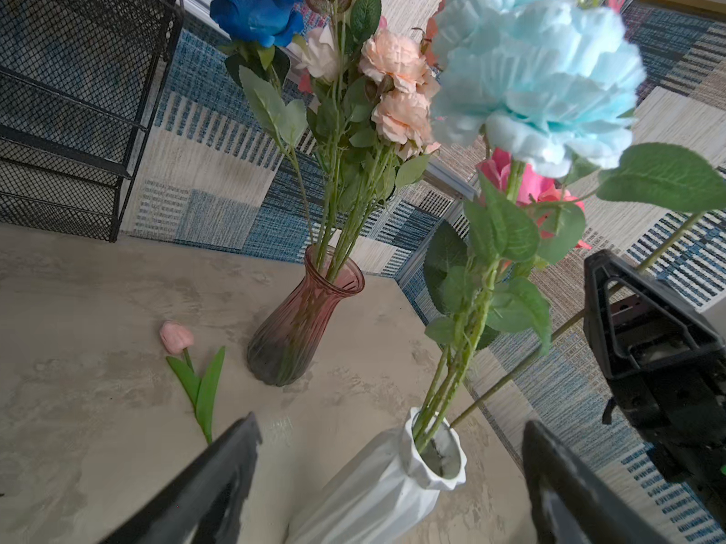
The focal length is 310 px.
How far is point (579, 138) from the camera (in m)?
0.111
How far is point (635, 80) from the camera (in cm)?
10.8
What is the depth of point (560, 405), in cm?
73.0
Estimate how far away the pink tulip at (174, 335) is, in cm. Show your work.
True span ~ 4.6 cm
Edge pixels: (165, 321), (184, 349)
Span in pixels = sqrt((184 - 165)**2 + (349 - 321)**2) = 34 px
Depth = focal length * true span / span in pixels = 310 * 4.6 / 34 = 41.9 cm
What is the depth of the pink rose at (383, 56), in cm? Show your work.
True span ~ 6.7 cm
Edge pixels: (362, 48), (424, 73)
Span in pixels = sqrt((424 - 362)**2 + (73 - 48)**2) = 67 px
Depth = focal length * true span / span in pixels = 310 * 6.7 / 67 = 31.0 cm
